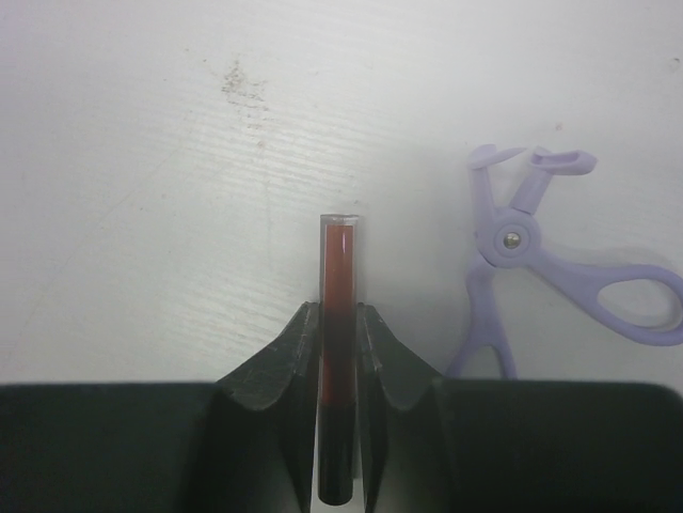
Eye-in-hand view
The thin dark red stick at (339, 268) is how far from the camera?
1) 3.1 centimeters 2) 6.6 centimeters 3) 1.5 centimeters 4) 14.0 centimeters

4

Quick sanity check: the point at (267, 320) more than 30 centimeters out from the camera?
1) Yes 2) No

2

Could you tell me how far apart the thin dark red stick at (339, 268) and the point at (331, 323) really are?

1.9 centimeters.

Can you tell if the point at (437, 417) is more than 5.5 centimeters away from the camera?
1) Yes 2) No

2

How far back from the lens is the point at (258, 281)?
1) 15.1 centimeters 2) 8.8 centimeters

1

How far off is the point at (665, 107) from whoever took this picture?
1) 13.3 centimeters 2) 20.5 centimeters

1

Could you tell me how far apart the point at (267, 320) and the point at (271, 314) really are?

0.3 centimeters.

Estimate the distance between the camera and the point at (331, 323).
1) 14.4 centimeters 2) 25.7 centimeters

1

